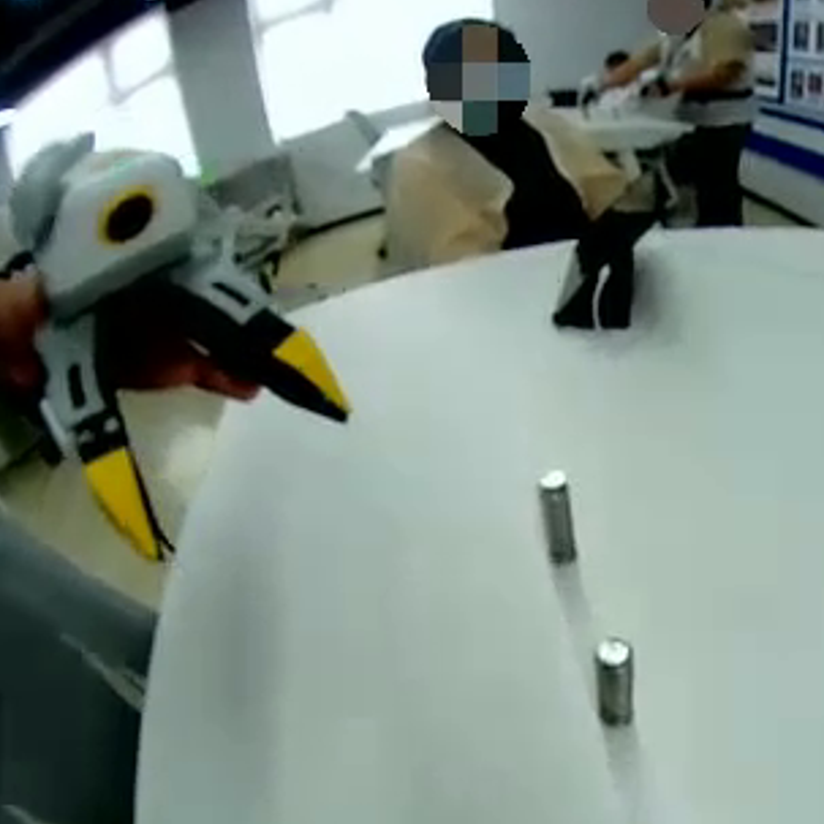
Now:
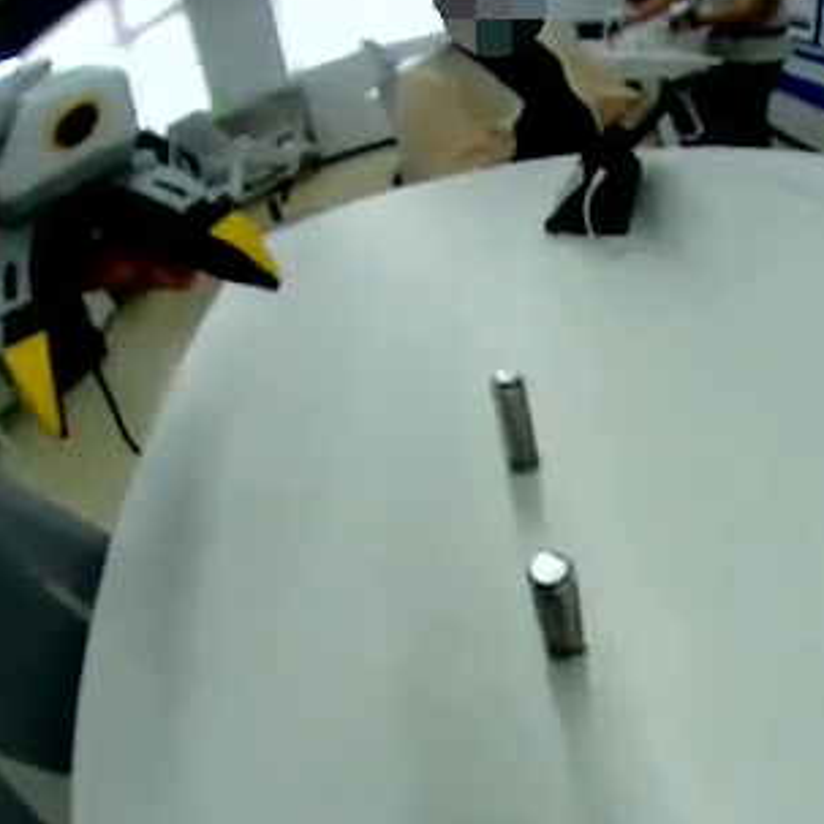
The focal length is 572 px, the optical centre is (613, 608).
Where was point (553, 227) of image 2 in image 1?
[560, 321]
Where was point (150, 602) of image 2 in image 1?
[205, 677]
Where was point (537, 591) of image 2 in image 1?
[599, 669]
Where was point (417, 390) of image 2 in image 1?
[453, 482]
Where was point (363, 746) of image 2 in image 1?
[436, 807]
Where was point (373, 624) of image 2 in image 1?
[437, 699]
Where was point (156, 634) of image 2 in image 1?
[214, 708]
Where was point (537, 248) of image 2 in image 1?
[546, 342]
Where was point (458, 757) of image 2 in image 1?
[526, 812]
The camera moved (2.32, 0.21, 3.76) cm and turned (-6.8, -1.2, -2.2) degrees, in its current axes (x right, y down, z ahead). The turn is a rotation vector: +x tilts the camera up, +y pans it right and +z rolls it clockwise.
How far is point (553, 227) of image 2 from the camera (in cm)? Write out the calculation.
Same point in image 1: (560, 321)
Lens distortion: too large to triangulate
Depth ≈ 40.3 cm
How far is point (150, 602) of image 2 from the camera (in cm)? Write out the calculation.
Same point in image 1: (205, 677)
Lens distortion: too large to triangulate
Depth ≈ 24.2 cm
